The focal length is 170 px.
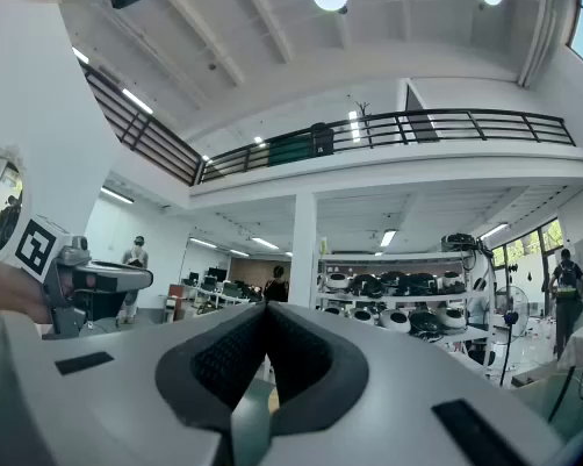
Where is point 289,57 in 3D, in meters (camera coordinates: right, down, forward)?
(0.088, -4.087, 3.003)

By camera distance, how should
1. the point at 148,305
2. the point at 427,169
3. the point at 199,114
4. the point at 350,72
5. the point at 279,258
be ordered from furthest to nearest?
the point at 279,258 → the point at 199,114 → the point at 148,305 → the point at 350,72 → the point at 427,169

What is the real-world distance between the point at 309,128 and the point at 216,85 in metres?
3.34

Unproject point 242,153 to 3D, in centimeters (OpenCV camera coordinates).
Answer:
(-94.8, -155.0, 313.3)

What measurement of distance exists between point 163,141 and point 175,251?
9.040 ft

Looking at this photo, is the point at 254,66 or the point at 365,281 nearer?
the point at 365,281

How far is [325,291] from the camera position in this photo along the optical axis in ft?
6.17

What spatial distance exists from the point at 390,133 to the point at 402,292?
2.00m

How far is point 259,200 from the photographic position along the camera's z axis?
242.4 centimetres

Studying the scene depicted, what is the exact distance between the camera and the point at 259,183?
2.43 metres

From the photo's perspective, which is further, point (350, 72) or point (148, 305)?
point (148, 305)

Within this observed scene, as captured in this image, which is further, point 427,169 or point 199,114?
point 199,114

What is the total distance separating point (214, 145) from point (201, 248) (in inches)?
163.54

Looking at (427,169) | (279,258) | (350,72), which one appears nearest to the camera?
(427,169)

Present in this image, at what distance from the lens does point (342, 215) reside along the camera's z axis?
129.30 inches

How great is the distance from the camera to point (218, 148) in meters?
5.96

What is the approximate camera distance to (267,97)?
10.424 feet

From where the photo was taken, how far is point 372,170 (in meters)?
1.89

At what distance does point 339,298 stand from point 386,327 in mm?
574

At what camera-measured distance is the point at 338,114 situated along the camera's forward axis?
4.46 meters

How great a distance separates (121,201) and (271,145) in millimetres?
3277

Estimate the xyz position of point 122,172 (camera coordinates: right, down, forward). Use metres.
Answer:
(-2.473, -0.864, 1.799)

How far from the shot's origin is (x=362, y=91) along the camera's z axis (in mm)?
3635
